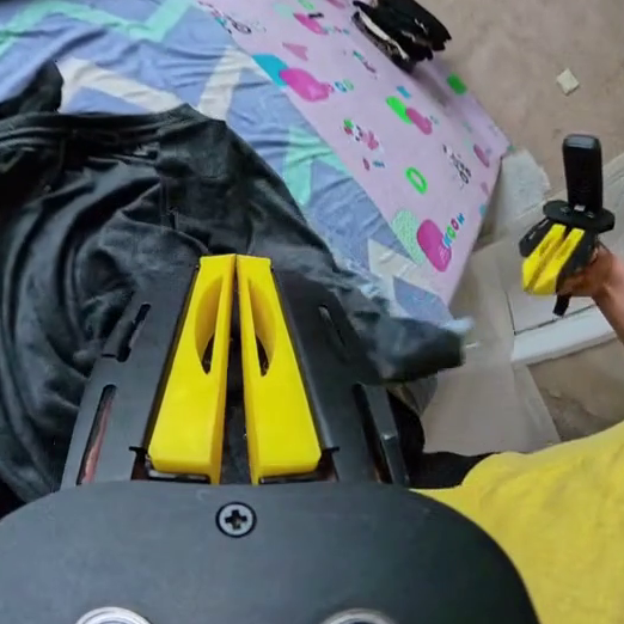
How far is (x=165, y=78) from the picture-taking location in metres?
0.385

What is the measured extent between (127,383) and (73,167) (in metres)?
0.311

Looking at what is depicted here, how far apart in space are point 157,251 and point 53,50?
38.6 centimetres

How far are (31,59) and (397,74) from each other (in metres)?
1.143

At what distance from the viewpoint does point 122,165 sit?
27.6 centimetres

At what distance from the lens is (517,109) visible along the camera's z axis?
1.243 metres

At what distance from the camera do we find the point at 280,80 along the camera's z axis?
0.606 meters

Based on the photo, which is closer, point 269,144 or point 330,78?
point 269,144

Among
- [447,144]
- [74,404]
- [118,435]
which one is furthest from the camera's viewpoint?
[447,144]

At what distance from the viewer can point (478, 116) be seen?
1.318m

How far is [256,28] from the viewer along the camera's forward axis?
2.090 feet

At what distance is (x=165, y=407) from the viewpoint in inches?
2.74

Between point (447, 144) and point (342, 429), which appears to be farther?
point (447, 144)

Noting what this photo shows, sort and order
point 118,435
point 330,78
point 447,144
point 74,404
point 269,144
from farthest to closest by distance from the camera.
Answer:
point 447,144
point 330,78
point 269,144
point 74,404
point 118,435

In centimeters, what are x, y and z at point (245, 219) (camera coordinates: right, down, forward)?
(-7.0, -9.9, 34.6)

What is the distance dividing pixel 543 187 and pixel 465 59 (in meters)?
0.700

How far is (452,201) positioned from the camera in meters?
0.856

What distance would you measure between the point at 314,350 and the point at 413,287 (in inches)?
19.07

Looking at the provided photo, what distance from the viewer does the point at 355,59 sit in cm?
86.5

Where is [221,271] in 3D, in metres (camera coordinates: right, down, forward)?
(-0.029, -0.013, 0.107)

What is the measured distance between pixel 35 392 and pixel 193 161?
259 millimetres

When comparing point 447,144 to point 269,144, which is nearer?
point 269,144

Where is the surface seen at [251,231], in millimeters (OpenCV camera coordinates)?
(-65, -87, 355)
